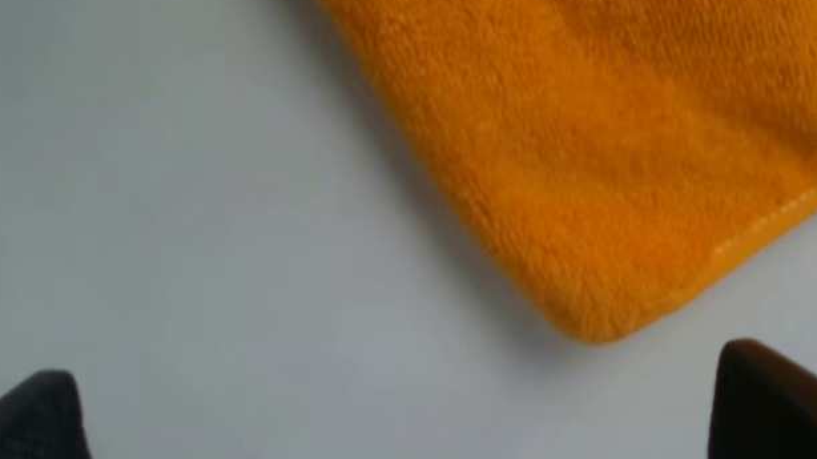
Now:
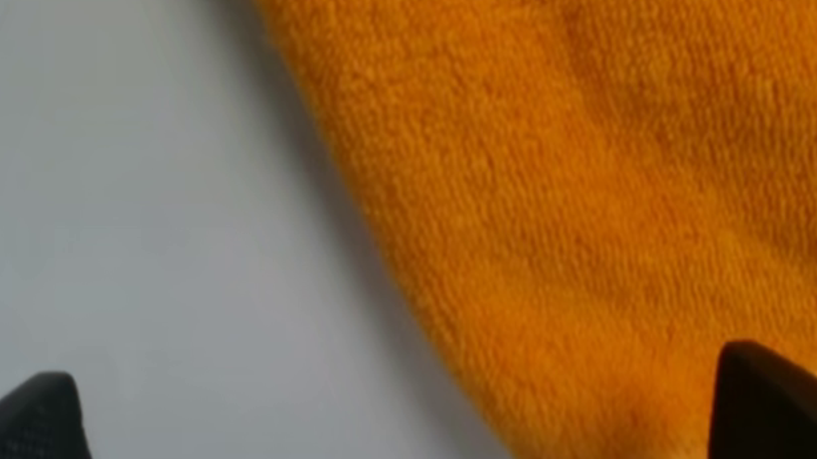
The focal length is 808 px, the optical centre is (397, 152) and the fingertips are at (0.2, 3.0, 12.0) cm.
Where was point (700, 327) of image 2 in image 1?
[677, 190]
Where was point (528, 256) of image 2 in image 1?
[537, 149]
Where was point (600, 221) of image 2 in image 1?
[589, 114]
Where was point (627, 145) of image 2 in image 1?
[601, 52]
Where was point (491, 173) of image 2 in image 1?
[502, 86]
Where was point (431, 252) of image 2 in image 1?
[464, 154]
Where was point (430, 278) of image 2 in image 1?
[466, 175]
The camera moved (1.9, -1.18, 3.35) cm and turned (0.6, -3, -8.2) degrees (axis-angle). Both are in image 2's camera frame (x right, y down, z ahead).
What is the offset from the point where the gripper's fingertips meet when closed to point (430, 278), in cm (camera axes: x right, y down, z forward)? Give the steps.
Same point in image 1: (466, 175)
Lens distortion: small
Corrected for the turn = (466, 175) rotated by (-0.6, 3, 8.2) degrees = (504, 196)
Parallax in y = 196 - 278 = -82 px
Pixels from centre = 196 - 152 = 44 px
Depth = (focal length * move down - pixels from centre * move ahead) / parallax = (808 * (-1.18) - 44 * 3.35) / (-82) = (-953.44 - 147.4) / (-82) = -1100.84 / (-82) = 13.4 cm
Right of the camera = (x - centre x) * depth / focal length = (430 - 397) * 13.4 / 808 = 0.5 cm
Down from the camera = (y - centre y) * depth / focal length = (278 - 152) * 13.4 / 808 = 2.1 cm
From the fingertips = (right, down, depth) - fingertips = (0.5, 2.1, 13.4) - (0.2, 3.0, 12.0) = (0.3, -0.9, 1.4) cm
Is that point where the fingertips would close? no
